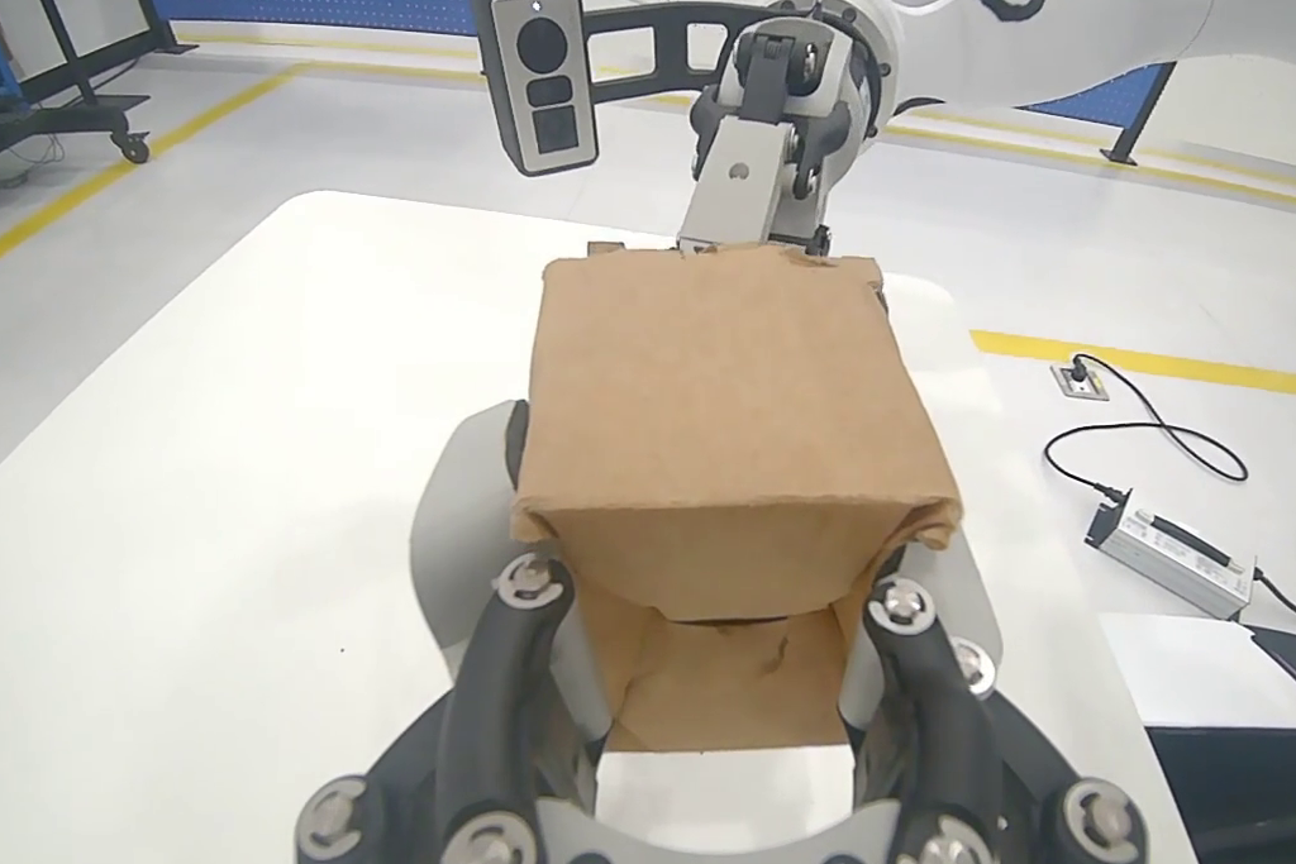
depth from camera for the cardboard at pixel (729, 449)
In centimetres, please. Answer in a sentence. The cardboard at pixel (729, 449) appears at a camera distance of 9.8 cm.
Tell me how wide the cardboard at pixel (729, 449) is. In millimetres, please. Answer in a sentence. The real width of the cardboard at pixel (729, 449) is roughly 68 mm.
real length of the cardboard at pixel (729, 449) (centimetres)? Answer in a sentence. Along its longest axis, the cardboard at pixel (729, 449) measures 10.5 cm.
